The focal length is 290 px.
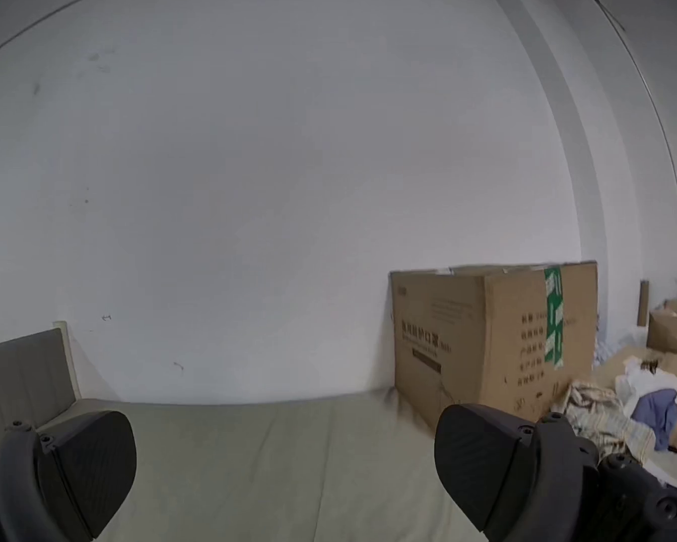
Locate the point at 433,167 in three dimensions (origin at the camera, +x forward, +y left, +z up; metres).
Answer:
(1.253, -0.458, 0.476)

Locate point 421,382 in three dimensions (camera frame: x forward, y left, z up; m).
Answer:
(0.949, -0.305, -0.390)

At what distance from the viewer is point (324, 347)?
1164 mm

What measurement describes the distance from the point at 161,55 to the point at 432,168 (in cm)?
147.9

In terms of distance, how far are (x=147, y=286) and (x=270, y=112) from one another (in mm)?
928

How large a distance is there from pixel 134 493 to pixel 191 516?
0.180m

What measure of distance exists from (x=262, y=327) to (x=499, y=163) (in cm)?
143.9

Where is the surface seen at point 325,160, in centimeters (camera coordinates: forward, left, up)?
(115.9, 4.7, 46.9)

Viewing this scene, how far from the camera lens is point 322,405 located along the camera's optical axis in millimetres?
1052

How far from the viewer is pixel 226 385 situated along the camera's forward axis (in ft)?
3.535

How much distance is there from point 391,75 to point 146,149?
1227 mm

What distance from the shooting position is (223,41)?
1061 mm

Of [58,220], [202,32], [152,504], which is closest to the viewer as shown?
[152,504]

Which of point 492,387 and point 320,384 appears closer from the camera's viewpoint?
point 492,387

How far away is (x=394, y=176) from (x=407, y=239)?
0.284m

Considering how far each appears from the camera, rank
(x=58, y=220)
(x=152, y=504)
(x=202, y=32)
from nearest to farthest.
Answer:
(x=152, y=504) < (x=58, y=220) < (x=202, y=32)

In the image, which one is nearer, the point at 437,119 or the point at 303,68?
the point at 303,68

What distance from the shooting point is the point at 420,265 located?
4.083 feet

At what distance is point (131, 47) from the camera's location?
0.956 metres

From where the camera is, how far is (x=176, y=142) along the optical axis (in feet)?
3.387

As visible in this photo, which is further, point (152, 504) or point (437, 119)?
point (437, 119)

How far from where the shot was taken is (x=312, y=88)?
3.762 ft

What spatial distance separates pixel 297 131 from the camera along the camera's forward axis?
1.135 meters
